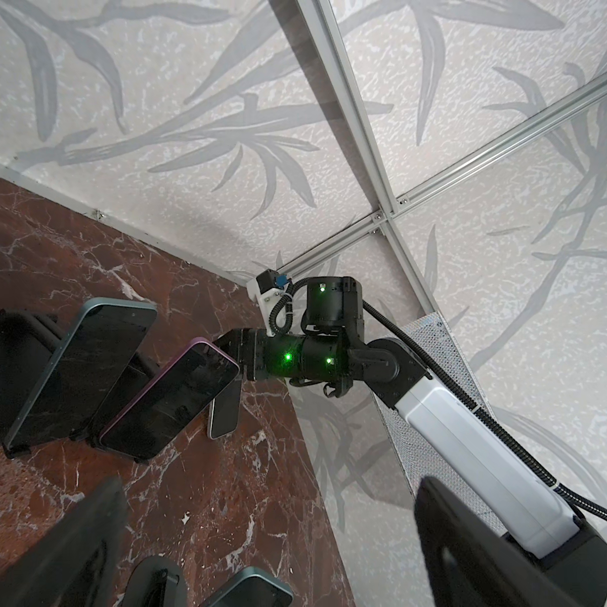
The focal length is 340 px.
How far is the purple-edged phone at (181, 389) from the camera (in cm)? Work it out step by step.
Actual size: about 14.9 cm
Endpoints: (119, 452), (221, 351)
Apparent size = sqrt((221 - 119)^2 + (452 - 351)^2) = 144 px
Depth = focal length * actual size / apparent size = 340 * 14.9 / 144 = 35.2 cm
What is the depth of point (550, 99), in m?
0.672
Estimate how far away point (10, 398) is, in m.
0.304
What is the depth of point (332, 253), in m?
0.875
